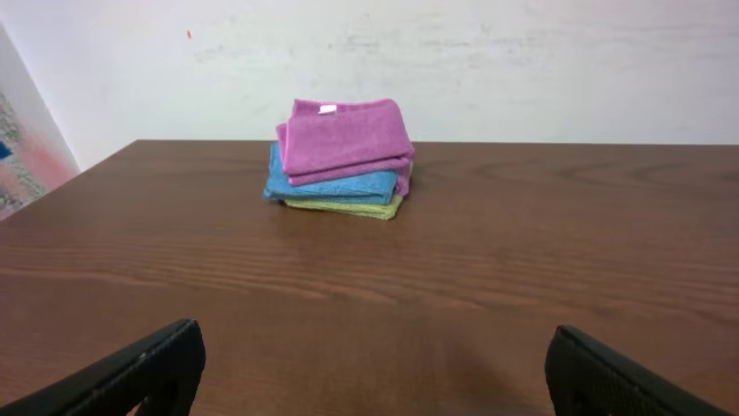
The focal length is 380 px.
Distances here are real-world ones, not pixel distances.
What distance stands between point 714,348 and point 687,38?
0.454 m

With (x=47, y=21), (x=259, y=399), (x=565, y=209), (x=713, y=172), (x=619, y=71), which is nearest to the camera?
(x=259, y=399)

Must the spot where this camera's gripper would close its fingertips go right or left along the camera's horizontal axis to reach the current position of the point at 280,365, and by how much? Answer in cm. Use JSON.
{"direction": "left", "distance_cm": 6.8}

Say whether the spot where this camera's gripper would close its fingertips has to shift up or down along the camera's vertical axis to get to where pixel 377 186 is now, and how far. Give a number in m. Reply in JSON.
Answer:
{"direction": "up", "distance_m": 0.058}

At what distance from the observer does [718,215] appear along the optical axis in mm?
404

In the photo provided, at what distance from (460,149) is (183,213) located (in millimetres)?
405

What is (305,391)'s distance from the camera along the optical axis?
261mm

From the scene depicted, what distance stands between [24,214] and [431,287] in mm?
548

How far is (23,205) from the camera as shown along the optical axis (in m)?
0.693

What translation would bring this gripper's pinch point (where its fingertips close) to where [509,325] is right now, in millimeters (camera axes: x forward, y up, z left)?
(202, -59, -110)

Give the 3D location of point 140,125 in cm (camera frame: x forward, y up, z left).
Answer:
(71.6, 16.1, 44.7)

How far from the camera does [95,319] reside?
1.083ft

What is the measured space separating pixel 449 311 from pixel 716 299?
0.722 feet

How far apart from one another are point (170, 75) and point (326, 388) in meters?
0.624

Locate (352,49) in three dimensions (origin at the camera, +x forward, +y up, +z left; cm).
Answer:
(58.6, 25.1, 3.1)

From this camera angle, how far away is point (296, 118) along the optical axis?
0.442m

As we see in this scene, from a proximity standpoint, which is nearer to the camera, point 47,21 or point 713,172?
point 713,172

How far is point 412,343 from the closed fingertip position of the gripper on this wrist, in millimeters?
209

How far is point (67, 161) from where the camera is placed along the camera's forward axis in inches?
30.26

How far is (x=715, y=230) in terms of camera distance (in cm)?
38.2

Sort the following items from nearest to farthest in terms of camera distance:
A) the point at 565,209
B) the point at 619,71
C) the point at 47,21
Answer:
1. the point at 565,209
2. the point at 619,71
3. the point at 47,21

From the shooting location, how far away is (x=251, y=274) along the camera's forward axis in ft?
1.208

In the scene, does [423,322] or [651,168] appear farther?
[651,168]

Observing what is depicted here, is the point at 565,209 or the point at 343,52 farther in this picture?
the point at 343,52

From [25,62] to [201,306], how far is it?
27.34 inches

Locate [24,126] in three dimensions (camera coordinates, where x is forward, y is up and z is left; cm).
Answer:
(69.3, 15.4, 64.8)

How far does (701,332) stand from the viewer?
282mm
